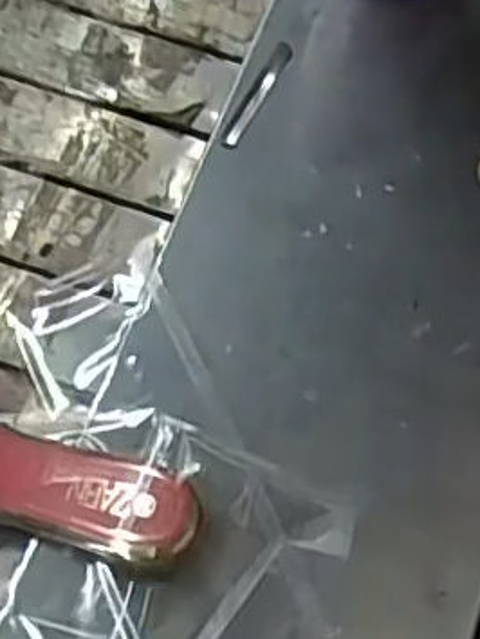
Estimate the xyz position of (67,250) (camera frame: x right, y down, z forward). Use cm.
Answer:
(-10.8, -4.3, 64.4)

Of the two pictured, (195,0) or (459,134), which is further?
(195,0)

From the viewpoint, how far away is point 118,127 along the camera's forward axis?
692 mm

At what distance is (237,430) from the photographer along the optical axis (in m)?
0.565

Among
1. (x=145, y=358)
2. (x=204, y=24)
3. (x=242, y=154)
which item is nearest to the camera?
(x=145, y=358)

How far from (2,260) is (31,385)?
9.4 cm

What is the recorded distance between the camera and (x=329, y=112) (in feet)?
2.218

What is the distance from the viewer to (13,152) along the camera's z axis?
678mm

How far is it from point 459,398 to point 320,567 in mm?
140

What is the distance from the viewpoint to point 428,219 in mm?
652

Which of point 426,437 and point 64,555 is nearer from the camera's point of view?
point 64,555

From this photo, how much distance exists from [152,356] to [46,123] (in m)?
0.198

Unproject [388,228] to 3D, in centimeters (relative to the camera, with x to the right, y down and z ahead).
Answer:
(9.2, -5.6, 64.4)

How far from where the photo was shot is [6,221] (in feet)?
2.135

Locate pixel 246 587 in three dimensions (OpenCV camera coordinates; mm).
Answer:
(3, 141, 537)

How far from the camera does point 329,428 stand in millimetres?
579

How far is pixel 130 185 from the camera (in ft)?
2.215

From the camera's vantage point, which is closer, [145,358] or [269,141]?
[145,358]

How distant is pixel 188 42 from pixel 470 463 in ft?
1.158

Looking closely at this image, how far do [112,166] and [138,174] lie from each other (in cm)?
1.7

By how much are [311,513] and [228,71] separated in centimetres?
32.1

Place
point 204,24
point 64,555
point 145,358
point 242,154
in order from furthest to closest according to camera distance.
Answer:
point 204,24 > point 242,154 > point 145,358 > point 64,555

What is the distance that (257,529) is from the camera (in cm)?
55.9
